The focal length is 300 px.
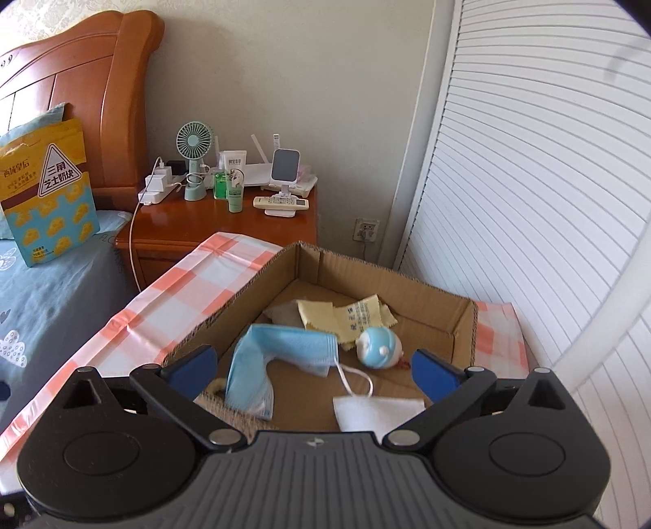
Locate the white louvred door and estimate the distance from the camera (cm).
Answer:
[529,203], 40.9 cm

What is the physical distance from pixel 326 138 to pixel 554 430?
94.2 cm

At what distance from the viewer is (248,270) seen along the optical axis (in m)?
0.460

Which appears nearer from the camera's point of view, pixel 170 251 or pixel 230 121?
pixel 170 251

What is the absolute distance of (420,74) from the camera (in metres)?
0.717

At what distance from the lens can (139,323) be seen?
0.349 metres

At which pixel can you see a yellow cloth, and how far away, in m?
[346,318], 0.377 m

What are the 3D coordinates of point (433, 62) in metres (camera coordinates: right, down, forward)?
(0.350, -0.642, 0.673)

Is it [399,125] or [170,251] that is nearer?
[170,251]

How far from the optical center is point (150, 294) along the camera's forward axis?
1.297 feet

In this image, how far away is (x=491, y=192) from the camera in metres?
0.528

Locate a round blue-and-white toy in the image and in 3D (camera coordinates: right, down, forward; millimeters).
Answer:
[379, 346], at (65, 67, 299)

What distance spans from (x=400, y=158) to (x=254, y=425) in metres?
0.912

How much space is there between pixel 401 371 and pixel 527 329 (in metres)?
0.267

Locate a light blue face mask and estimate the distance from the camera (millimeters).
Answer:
[281,350], 295 millimeters

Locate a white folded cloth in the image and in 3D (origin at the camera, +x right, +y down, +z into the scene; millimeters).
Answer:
(379,411), at (57, 116, 247)

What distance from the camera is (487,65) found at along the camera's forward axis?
0.474m

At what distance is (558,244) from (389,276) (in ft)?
0.909

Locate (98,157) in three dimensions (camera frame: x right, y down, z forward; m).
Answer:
(-0.615, -0.348, 0.647)

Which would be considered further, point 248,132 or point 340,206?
point 340,206

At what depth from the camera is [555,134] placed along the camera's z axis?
1.053ft

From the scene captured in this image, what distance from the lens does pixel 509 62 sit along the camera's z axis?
1.293 ft
